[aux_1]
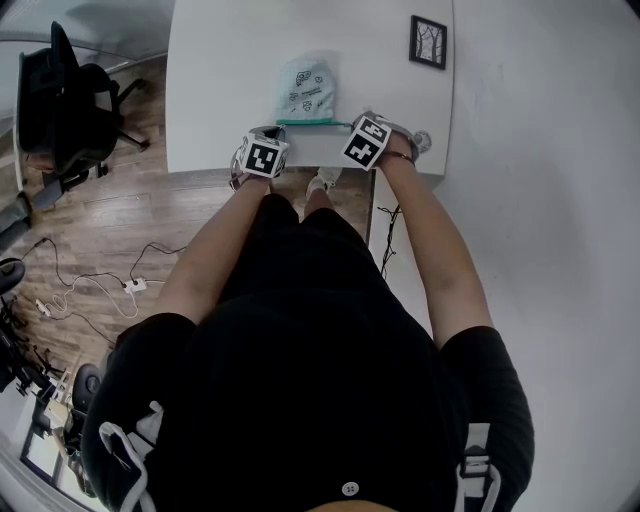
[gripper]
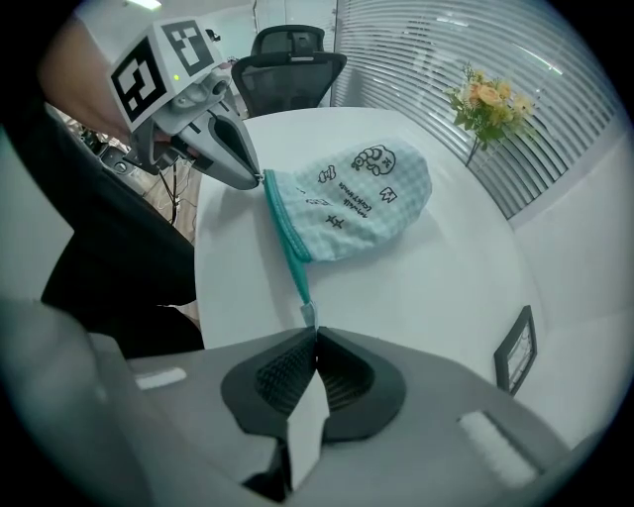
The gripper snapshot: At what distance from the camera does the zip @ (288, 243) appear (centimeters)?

14.2 cm

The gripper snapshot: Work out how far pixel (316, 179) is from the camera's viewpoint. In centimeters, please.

16.6 cm

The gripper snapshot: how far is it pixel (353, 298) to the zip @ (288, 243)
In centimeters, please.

8.4 cm

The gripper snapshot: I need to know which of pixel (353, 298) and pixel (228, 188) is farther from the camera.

pixel (228, 188)

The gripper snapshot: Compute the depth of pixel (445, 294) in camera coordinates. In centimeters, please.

14.7 cm

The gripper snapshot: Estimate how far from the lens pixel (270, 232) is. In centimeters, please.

17.0 cm

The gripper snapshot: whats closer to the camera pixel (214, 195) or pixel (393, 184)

pixel (393, 184)

